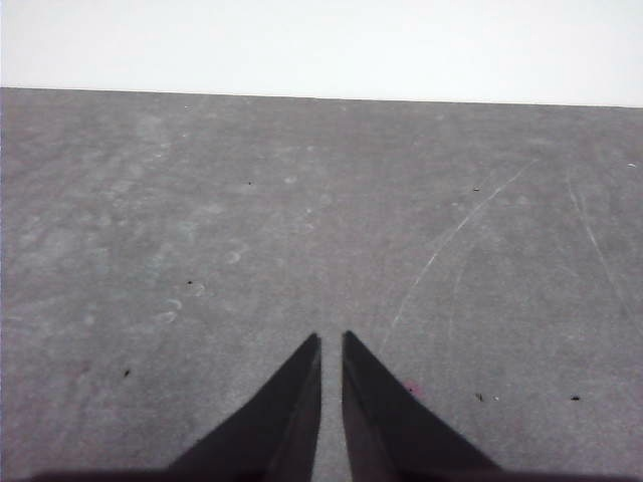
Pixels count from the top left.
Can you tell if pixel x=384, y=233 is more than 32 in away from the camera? nope
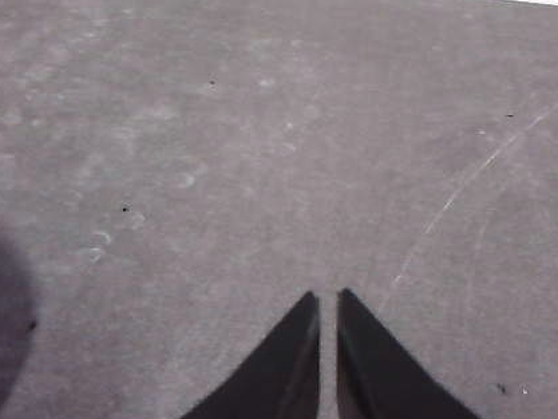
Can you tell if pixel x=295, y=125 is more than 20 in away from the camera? nope
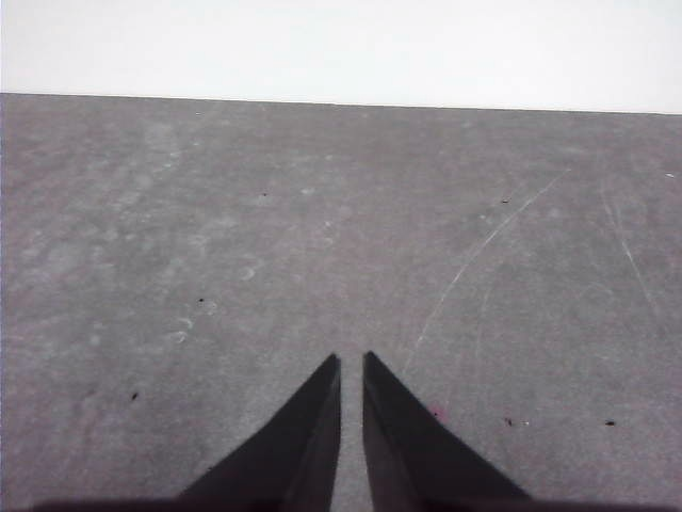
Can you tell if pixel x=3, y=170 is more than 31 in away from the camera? nope
